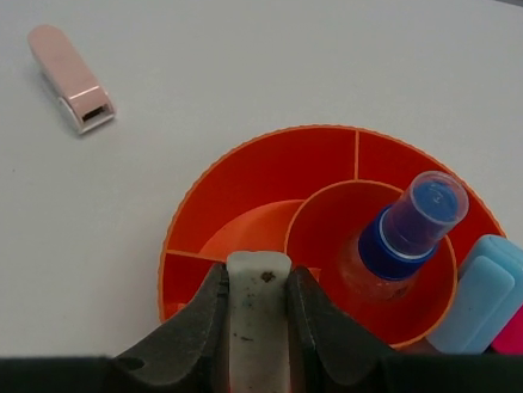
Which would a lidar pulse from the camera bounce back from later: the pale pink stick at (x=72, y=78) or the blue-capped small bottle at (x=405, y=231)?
the pale pink stick

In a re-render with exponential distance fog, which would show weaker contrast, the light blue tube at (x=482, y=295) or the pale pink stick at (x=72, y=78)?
the pale pink stick

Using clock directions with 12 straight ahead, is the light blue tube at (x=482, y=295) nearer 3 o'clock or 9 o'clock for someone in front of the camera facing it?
9 o'clock

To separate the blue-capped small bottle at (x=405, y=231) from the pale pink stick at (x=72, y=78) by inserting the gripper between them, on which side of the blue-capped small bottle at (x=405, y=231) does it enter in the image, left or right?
left

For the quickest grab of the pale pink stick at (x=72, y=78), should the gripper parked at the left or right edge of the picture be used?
left

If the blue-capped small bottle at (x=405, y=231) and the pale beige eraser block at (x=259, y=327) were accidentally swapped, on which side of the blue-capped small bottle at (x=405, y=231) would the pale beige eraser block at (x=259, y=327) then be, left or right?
right

